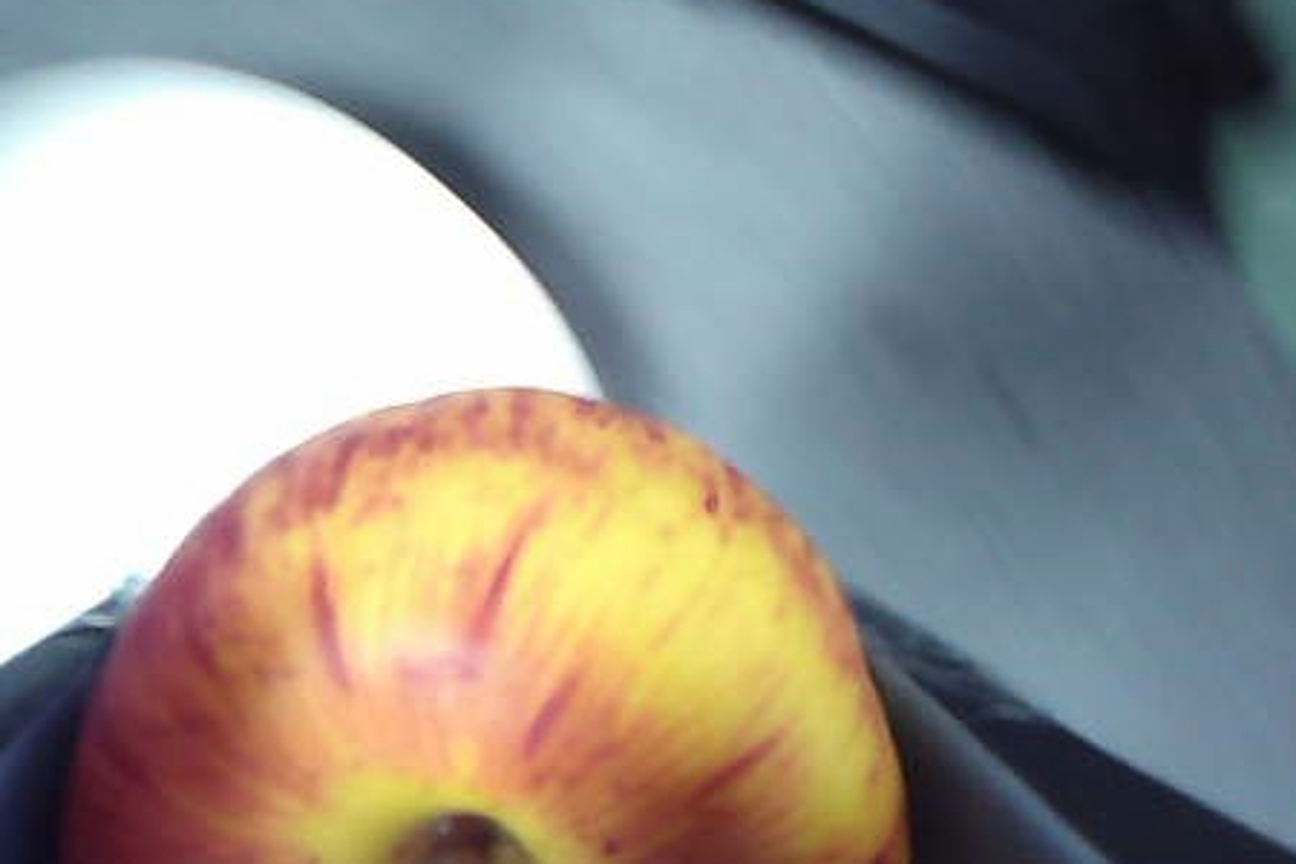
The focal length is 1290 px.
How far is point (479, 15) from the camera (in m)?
0.308
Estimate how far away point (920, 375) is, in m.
0.283
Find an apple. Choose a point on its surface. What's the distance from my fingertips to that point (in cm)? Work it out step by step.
Where the fingertips would meet: pixel (482, 621), depth ≈ 13.4 cm
Apple: pixel (496, 675), depth ≈ 9.1 cm
Ahead = object depth - fingertip depth = 9.1 - 13.4 = -4.3 cm
Right of the fingertips ≈ 0.1 cm
Down from the fingertips ≈ -0.5 cm
Total distance = √(ahead² + right² + down²) = √((-4.3)² + 0.1² + (-0.5)²) = 4.3 cm
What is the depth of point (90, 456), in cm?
31.2
